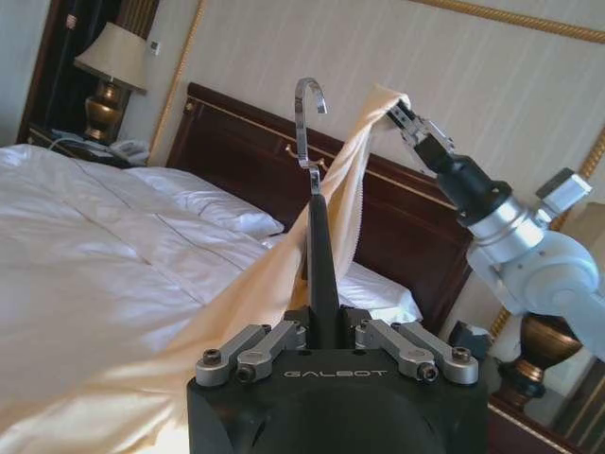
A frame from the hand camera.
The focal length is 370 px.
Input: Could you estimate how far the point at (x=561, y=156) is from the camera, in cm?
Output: approximately 160.0 centimetres
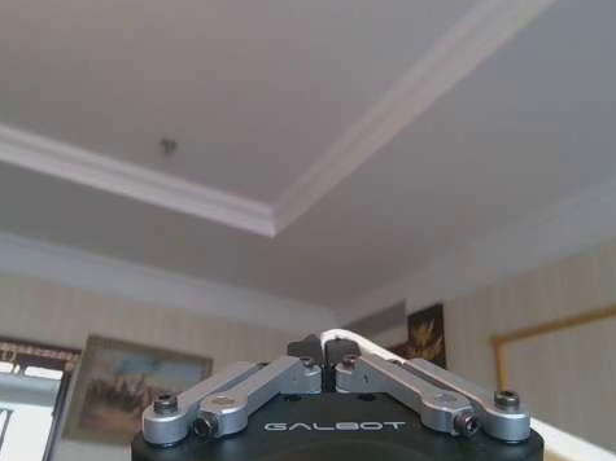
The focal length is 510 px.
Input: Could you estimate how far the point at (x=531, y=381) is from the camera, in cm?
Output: approximately 233.7 centimetres
